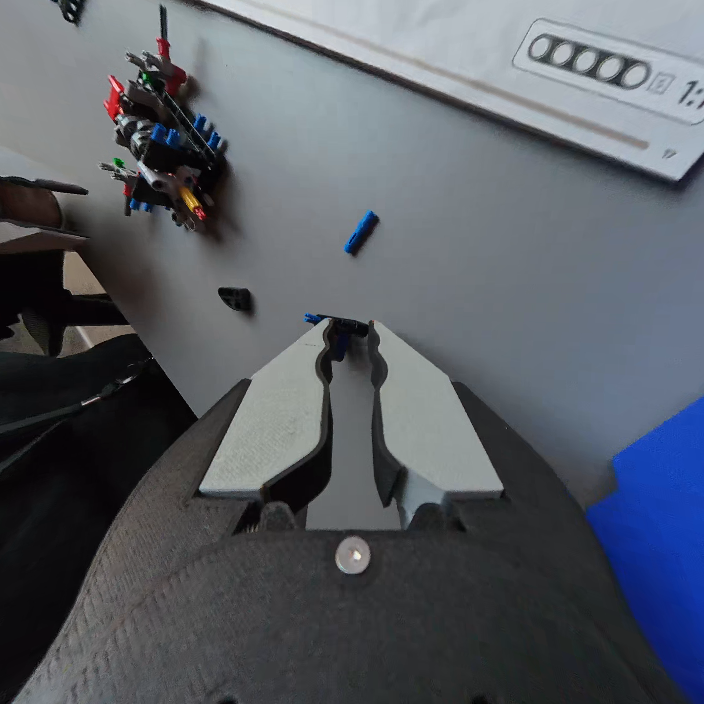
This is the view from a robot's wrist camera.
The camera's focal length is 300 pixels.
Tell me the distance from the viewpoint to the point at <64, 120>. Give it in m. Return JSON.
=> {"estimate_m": 0.274}
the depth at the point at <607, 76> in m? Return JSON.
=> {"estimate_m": 0.099}
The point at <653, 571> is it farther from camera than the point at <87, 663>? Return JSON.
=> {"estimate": true}
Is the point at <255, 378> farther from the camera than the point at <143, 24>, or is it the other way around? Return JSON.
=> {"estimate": "point at <143, 24>"}
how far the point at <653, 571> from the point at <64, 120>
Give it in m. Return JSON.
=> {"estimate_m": 0.476}
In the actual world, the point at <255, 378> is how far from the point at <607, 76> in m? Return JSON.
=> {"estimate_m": 0.154}
